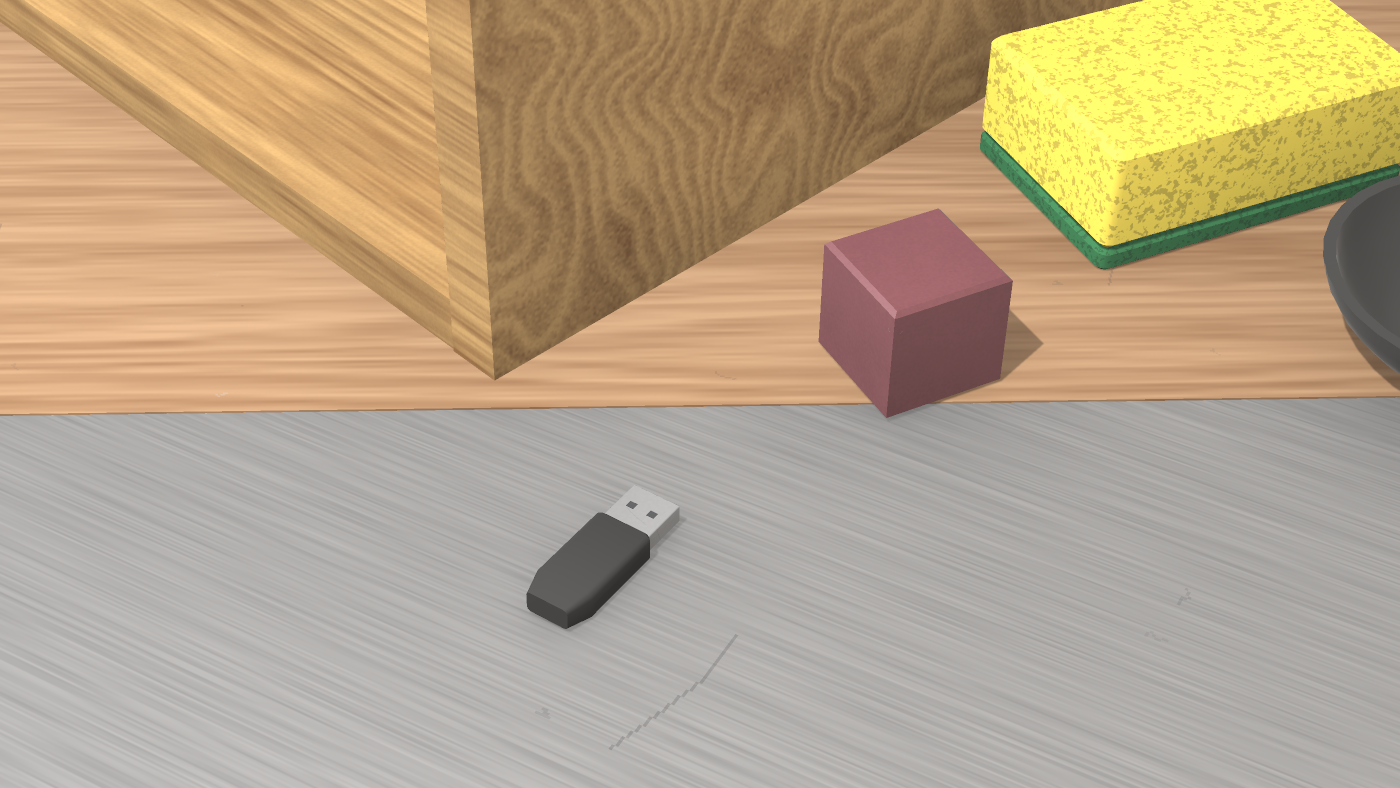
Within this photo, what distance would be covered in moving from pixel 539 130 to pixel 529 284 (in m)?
0.040

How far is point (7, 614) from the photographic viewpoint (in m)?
0.445

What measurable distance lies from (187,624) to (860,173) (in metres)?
0.219

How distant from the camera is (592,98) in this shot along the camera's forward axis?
479mm

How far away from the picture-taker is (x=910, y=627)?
445 mm

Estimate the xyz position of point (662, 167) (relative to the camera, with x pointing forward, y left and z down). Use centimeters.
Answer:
(50.9, 0.9, -5.3)

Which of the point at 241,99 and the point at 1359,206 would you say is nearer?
the point at 1359,206

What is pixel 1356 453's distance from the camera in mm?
487

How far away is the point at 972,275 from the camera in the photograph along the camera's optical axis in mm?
484

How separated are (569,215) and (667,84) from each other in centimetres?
3.7

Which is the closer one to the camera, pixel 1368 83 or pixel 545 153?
pixel 545 153

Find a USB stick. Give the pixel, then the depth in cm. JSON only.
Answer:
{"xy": [600, 558], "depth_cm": 44.9}

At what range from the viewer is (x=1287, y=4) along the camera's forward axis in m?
0.568

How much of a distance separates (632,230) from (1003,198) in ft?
0.348

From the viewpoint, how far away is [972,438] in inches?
19.28

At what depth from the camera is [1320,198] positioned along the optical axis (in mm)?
555

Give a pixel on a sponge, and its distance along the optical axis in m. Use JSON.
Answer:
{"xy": [1190, 119], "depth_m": 0.526}

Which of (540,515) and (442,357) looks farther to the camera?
(442,357)

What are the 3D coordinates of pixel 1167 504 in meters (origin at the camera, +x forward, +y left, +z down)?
(0.474, -0.102, 0.024)
